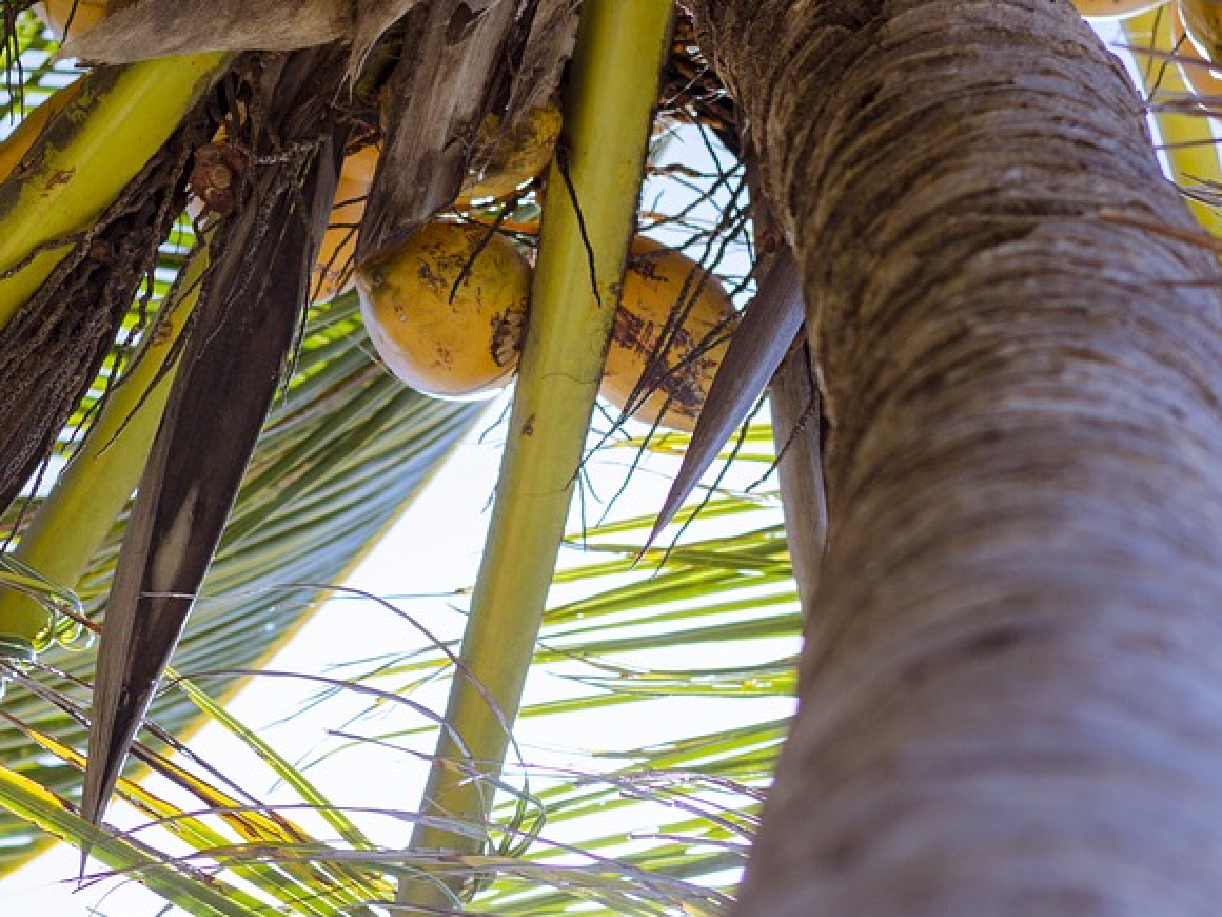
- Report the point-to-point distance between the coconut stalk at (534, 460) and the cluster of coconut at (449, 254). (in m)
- 0.25 meters
